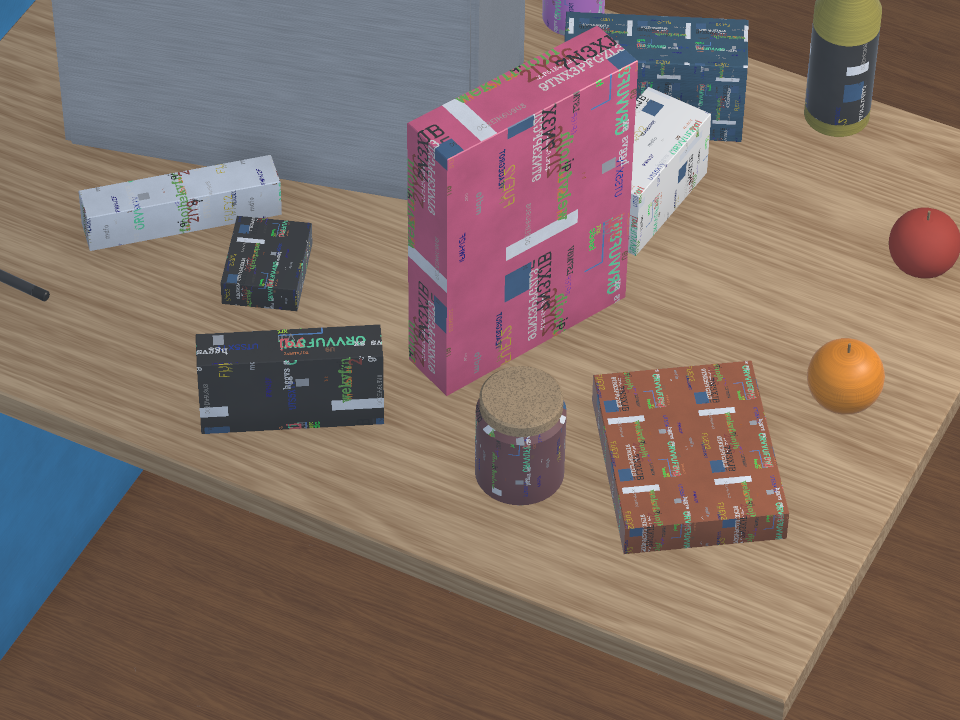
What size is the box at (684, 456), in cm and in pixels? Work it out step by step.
Real size ≈ 14.6 cm
Edges: (605, 464), (772, 448)
Size in pixels = √((772 − 605)² + (464 − 448)²) = 168 px
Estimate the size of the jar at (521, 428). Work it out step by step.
Real size ≈ 12.1 cm
Edges: (521, 366), (521, 504)
Size in pixels = 504 − 366 = 138 px
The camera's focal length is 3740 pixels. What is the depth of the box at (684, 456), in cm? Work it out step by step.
Depth = focal length × real size ÷ size in pixels = 3740 × 14.6 ÷ 168 = 325.0 cm
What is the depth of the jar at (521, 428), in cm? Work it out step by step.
Depth = focal length × real size ÷ size in pixels = 3740 × 12.1 ÷ 138 = 327.9 cm
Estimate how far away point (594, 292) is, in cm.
336.8
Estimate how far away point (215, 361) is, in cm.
322.6
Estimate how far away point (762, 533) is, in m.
3.203
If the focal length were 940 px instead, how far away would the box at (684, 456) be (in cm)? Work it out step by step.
Depth = focal length × real size ÷ size in pixels = 940 × 14.6 ÷ 168 = 81.7 cm
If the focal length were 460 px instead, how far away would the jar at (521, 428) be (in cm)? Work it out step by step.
Depth = focal length × real size ÷ size in pixels = 460 × 12.1 ÷ 138 = 40.3 cm
